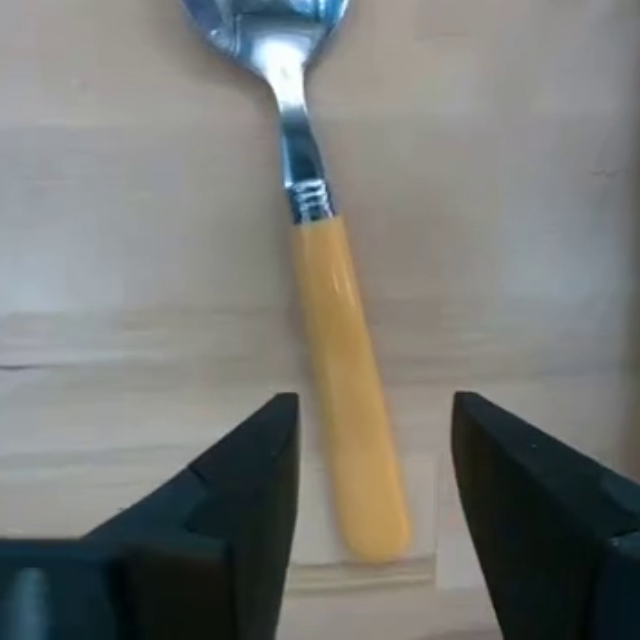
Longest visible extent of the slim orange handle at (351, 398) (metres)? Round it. 0.10 m.
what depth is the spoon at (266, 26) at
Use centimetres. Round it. 14 cm.
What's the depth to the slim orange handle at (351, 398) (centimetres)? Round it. 16 cm.
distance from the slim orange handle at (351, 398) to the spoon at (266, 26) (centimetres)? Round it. 9 cm.
